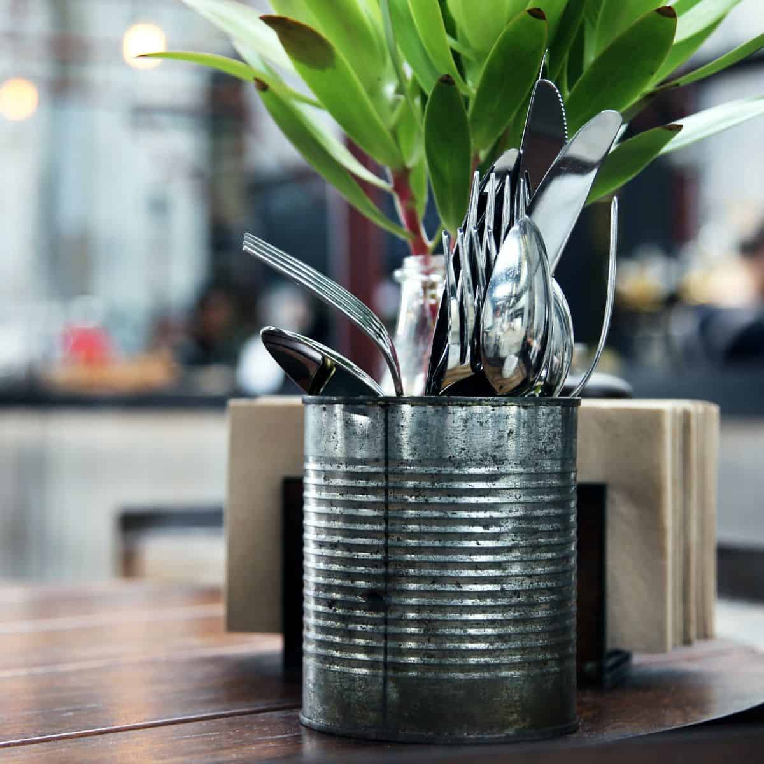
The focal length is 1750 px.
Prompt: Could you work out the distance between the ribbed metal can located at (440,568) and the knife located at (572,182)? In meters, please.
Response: 0.151 m

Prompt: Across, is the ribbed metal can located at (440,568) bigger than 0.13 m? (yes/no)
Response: No

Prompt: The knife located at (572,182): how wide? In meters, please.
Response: 0.016 m

